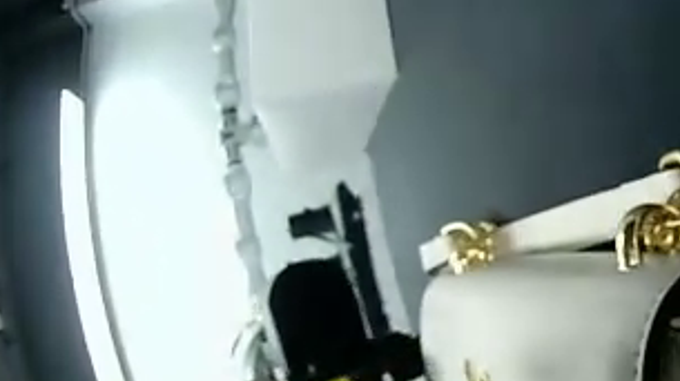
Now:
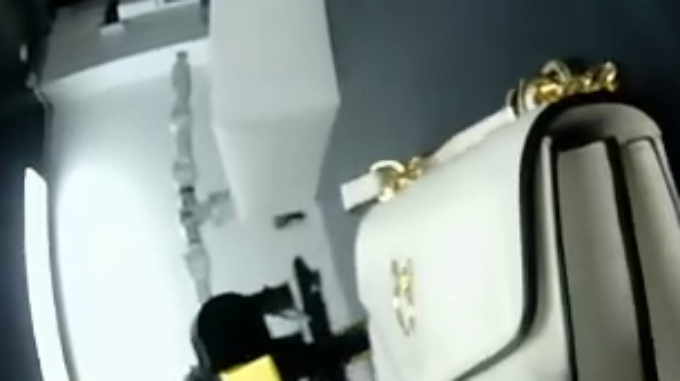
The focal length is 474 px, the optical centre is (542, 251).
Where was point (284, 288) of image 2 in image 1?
[325, 211]
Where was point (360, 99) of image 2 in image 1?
[422, 89]
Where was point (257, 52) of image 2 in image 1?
[303, 17]
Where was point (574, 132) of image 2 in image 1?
moved
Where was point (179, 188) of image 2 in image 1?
[221, 109]
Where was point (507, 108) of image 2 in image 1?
[628, 236]
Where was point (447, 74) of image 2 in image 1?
[543, 137]
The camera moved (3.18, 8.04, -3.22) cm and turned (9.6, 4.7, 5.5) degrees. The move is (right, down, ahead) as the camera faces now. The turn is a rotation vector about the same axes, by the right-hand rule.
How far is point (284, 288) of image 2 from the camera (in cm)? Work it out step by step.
Match in image 1: (325, 211)
Lens distortion: too large to triangulate
Estimated depth ≈ 185.5 cm
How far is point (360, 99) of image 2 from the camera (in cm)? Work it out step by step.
Match in image 1: (422, 89)
Lens distortion: too large to triangulate
Estimated depth ≈ 39.1 cm
